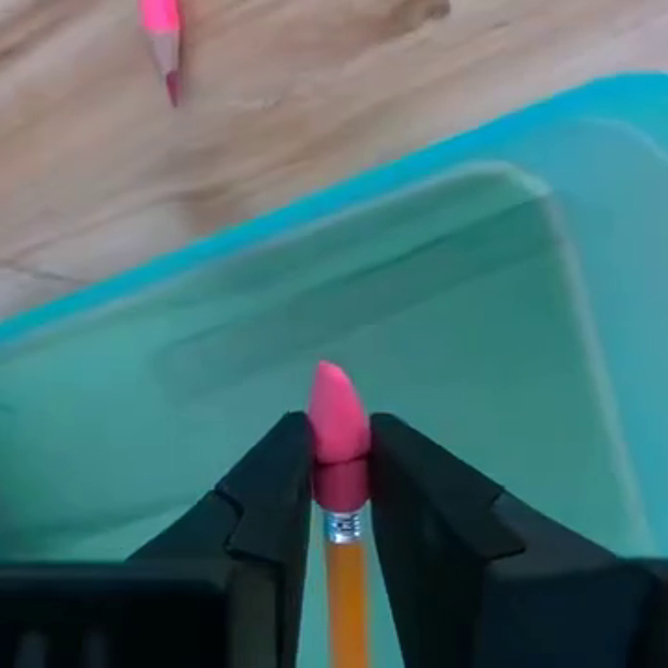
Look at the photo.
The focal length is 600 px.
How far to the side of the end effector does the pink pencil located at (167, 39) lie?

3.9 centimetres to the left

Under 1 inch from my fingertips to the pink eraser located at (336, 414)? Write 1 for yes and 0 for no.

1

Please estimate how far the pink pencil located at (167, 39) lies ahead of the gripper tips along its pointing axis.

~5.5 centimetres

